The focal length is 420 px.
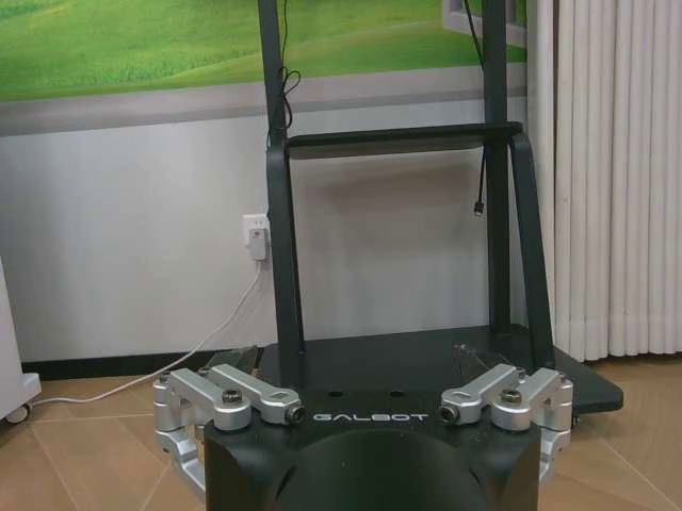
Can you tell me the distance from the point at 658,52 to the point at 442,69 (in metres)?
0.466

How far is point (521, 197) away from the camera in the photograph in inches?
33.82

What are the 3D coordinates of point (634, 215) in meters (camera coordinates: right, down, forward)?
(0.704, -0.100, 0.970)

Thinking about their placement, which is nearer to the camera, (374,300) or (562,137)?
(562,137)

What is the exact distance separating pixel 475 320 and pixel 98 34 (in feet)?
4.101

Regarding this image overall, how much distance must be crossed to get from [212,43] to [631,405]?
127.9 centimetres

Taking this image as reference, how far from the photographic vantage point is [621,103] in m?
0.938

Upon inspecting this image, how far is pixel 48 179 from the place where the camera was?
1.103m

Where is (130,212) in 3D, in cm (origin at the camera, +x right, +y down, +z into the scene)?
(-55.4, -12.3, 111.8)

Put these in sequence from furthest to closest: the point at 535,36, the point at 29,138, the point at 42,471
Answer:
the point at 29,138
the point at 535,36
the point at 42,471

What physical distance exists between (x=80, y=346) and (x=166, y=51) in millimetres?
843

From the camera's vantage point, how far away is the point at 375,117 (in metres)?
1.085

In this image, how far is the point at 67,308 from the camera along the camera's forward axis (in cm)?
115.7

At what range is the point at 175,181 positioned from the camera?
3.629 ft

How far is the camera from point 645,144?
94.7cm

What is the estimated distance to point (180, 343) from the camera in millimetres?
1172

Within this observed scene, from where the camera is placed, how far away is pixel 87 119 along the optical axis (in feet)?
3.544

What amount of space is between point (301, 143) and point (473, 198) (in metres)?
0.545

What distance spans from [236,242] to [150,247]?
0.770 feet

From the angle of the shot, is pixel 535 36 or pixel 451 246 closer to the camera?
pixel 535 36

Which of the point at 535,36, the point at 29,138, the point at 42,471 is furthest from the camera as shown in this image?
the point at 29,138

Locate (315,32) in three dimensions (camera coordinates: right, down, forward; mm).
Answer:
(-50, -574, 1051)

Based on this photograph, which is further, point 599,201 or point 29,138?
point 29,138
